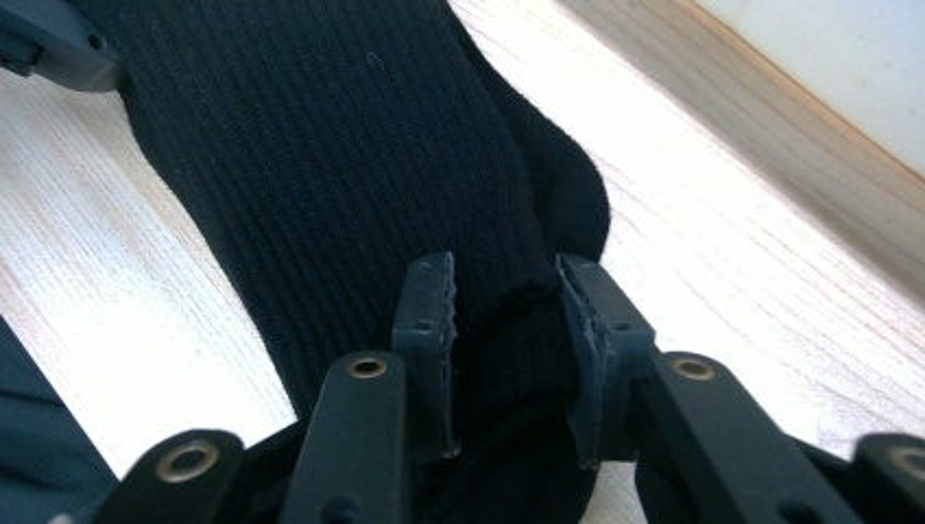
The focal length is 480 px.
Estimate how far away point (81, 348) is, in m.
0.13
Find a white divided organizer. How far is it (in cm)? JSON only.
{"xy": [845, 44], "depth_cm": 10.1}
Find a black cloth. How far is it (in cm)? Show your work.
Pixel: (352, 153)
Opposite edges: (248, 306), (552, 126)
Span in the image = sqrt((552 - 248)^2 + (306 - 126)^2) = 353 px
Physical span ≈ 7.7 cm
Distance = focal length * physical span / span in the image = 480 * 7.7 / 353 = 10.5 cm
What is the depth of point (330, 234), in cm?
9.6
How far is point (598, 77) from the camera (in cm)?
13.0
